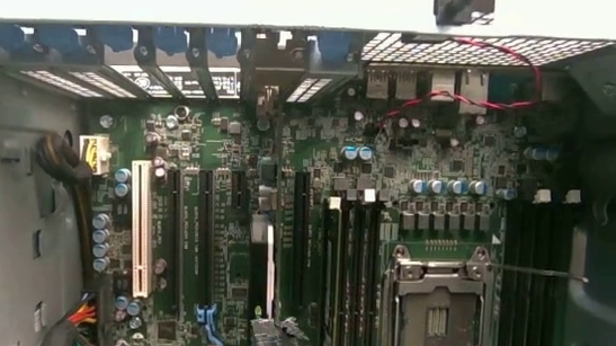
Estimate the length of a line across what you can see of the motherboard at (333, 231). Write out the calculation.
True size ≈ 27.3 cm
Opposite edges: (93, 220), (505, 240)
Size in the image = √((505 - 93)² + (240 - 220)²) = 412 px
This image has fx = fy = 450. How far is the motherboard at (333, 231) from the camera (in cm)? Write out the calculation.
Depth = focal length · true size / size in the image = 450 · 27.3 / 412 = 29.8 cm
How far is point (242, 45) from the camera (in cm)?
17.2
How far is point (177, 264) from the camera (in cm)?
28.8
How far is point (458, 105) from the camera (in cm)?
26.2
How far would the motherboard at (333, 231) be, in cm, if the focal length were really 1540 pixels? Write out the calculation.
Depth = focal length · true size / size in the image = 1540 · 27.3 / 412 = 102.0 cm
